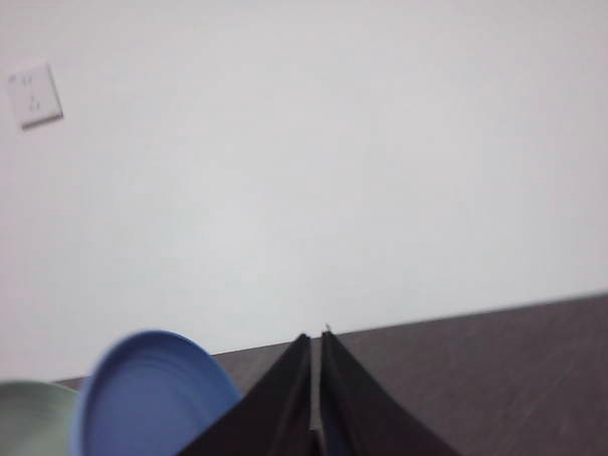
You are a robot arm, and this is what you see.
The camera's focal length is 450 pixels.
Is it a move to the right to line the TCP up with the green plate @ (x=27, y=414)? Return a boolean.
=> false
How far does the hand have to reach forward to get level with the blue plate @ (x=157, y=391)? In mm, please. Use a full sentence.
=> Measured along the approach axis, the fingertips are short of the blue plate @ (x=157, y=391) by 189 mm.
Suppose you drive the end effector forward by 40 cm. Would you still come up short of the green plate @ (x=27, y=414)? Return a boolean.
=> false
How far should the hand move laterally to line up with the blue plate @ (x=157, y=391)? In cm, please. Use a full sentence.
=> Relative to the jaws, the side-to-side position of the blue plate @ (x=157, y=391) is 12.5 cm left.
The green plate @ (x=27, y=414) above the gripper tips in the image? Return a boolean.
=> False.
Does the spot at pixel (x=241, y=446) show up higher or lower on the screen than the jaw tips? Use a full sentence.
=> In the photo, the spot at pixel (x=241, y=446) appears lower than the jaw tips.
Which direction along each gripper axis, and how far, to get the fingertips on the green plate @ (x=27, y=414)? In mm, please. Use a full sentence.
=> The TCP reaches the green plate @ (x=27, y=414) after a tool-frame translation of 261 mm left, 226 mm down and 224 mm forward.
